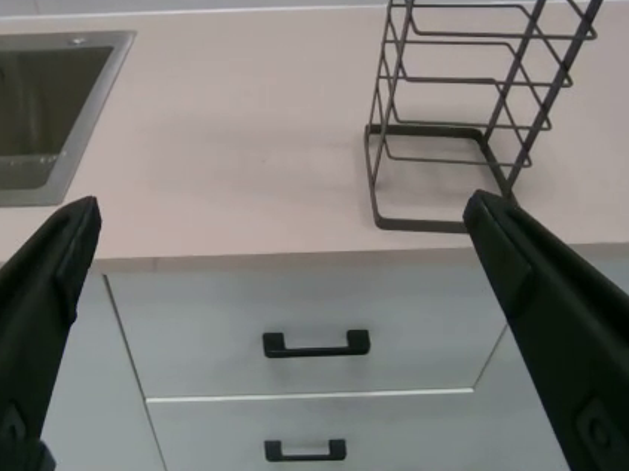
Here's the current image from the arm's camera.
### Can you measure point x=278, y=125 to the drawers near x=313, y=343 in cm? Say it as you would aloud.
Twenty-two centimetres

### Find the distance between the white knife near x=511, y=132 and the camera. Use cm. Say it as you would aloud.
White knife not visible

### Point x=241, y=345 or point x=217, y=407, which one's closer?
Point x=241, y=345

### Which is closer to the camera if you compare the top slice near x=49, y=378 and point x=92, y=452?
Not in the image

